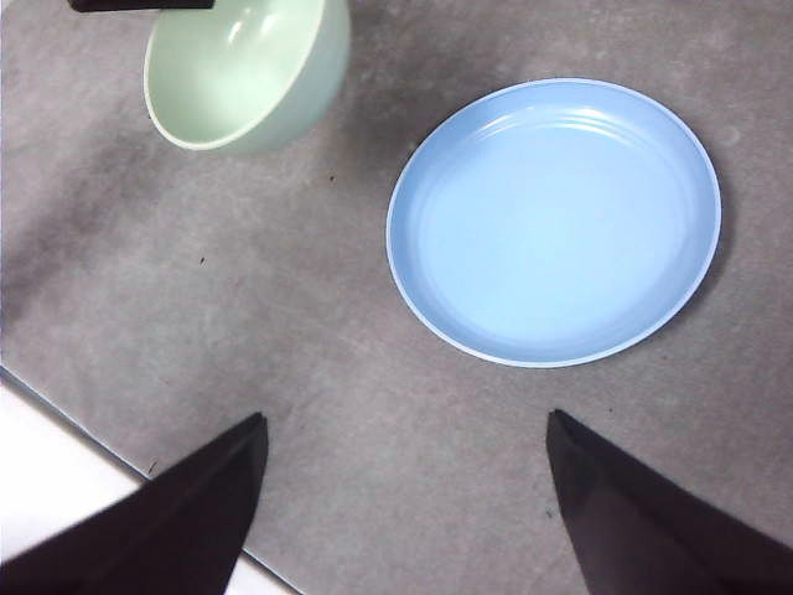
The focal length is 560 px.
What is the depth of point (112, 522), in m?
0.079
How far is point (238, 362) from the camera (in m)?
0.400
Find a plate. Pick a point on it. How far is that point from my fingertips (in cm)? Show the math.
Where the fingertips would meet: pixel (410, 429), depth ≈ 12.3 cm
Plate: pixel (554, 223), depth ≈ 36.4 cm
Forward = object depth - fingertip depth = 36.4 - 12.3 = 24.1 cm
Right of the fingertips ≈ 9.5 cm
Down from the fingertips ≈ -7.6 cm
Total distance = √(forward² + right² + down²) = √(24.1² + 9.5² + (-7.6)²) = 27.0 cm
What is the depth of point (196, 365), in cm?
41.0
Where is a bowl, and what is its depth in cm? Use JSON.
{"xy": [242, 74], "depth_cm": 36.0}
